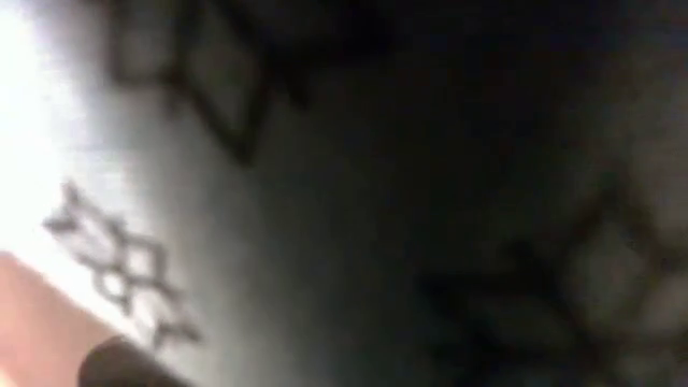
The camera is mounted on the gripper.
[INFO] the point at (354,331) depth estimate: 1.7 in
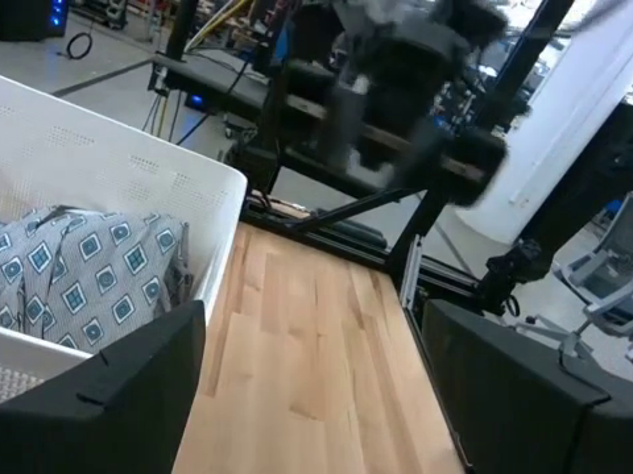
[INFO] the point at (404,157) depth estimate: 13.0 in
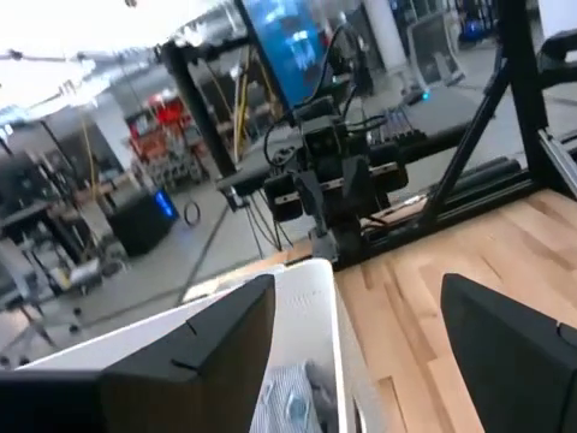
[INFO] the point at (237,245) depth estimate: 134.4 in
